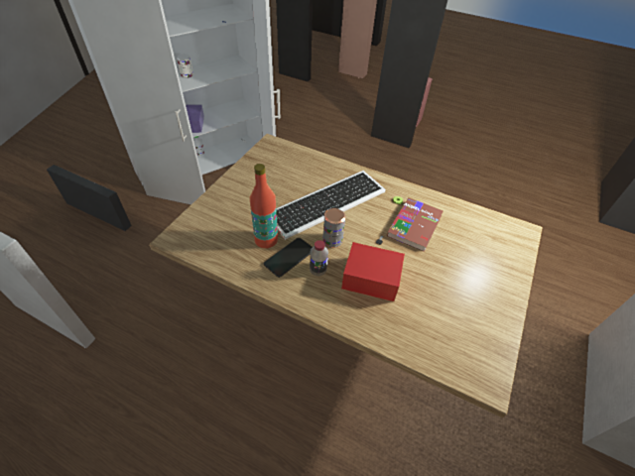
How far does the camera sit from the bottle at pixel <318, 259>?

Approx. 3.8 ft.

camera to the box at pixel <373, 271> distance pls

Approx. 3.8 ft.

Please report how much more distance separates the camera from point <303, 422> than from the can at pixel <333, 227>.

Approx. 1.4 ft.

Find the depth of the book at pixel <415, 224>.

Approx. 4.4 ft.

